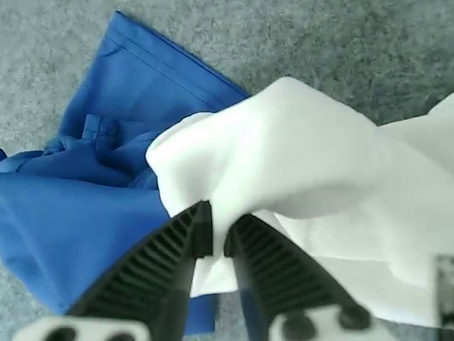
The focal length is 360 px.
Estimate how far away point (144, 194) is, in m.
0.168
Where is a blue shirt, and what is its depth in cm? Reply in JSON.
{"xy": [80, 191], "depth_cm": 16.2}
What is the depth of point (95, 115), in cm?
23.3
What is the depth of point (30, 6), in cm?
26.3
